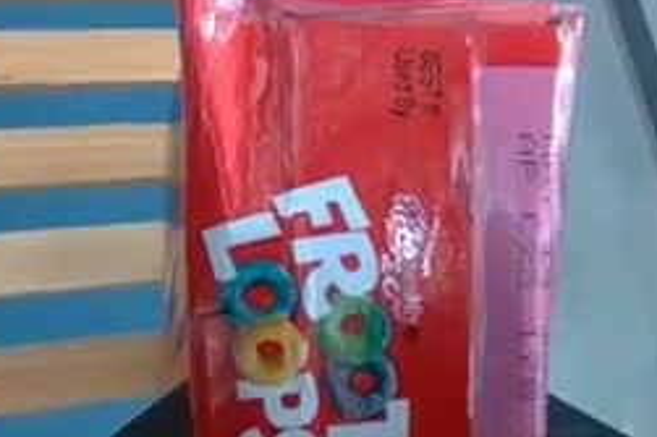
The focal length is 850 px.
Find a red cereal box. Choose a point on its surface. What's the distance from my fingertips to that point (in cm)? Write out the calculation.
Where the fingertips would meet: at (374, 415), depth ≈ 10.9 cm
Red cereal box: at (378, 98), depth ≈ 8.2 cm
Ahead = object depth − fingertip depth = 8.2 − 10.9 = -2.7 cm
Right of the fingertips ≈ -0.2 cm
Down from the fingertips ≈ -3.5 cm
Distance = √(ahead² + right² + down²) = √((-2.7)² + (-0.2)² + (-3.5)²) = 4.4 cm
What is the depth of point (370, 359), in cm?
8.3
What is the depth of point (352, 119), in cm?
8.2
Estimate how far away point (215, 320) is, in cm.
8.2
